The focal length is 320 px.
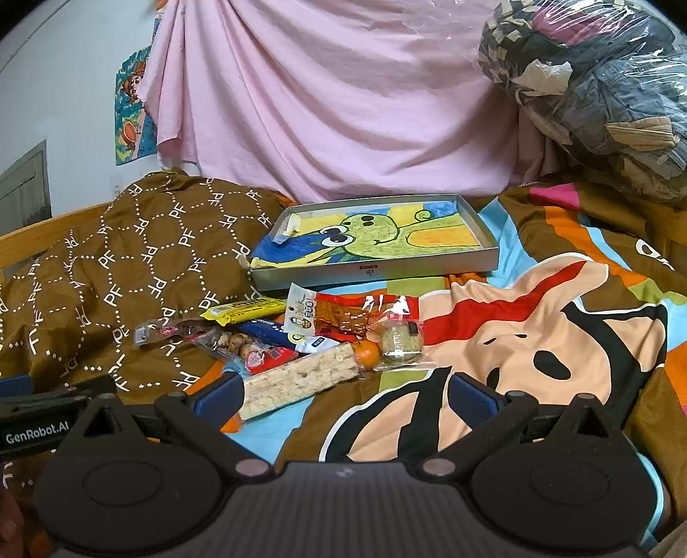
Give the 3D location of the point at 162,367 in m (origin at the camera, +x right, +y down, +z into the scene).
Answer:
(-0.205, 0.077, 0.308)

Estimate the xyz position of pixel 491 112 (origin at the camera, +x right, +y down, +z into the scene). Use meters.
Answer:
(0.333, -0.426, 0.582)

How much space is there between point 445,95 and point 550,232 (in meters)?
0.41

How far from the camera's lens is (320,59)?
570 mm

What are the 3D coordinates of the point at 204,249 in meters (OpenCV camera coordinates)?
(-0.222, -0.077, 0.463)

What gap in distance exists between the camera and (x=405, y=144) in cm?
61.1

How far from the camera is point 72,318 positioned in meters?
0.27

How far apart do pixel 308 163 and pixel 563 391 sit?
0.62m

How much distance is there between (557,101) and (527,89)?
0.207ft

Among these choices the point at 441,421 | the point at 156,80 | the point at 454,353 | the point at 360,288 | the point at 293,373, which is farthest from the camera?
the point at 156,80

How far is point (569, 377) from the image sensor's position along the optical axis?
8.47 inches

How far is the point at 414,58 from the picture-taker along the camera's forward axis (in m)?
0.55

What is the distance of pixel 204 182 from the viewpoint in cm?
55.6

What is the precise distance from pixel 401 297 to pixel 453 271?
0.08 meters

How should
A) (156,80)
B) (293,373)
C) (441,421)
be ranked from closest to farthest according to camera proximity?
1. (441,421)
2. (293,373)
3. (156,80)

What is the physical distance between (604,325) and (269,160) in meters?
0.66

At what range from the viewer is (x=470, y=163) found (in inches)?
24.21

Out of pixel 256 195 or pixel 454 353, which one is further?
pixel 256 195

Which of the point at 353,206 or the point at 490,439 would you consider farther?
the point at 353,206

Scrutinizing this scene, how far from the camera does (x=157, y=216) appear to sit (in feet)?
1.57

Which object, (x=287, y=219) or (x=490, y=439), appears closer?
(x=490, y=439)

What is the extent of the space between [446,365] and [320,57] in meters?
0.68

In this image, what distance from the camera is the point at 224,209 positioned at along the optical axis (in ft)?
1.68
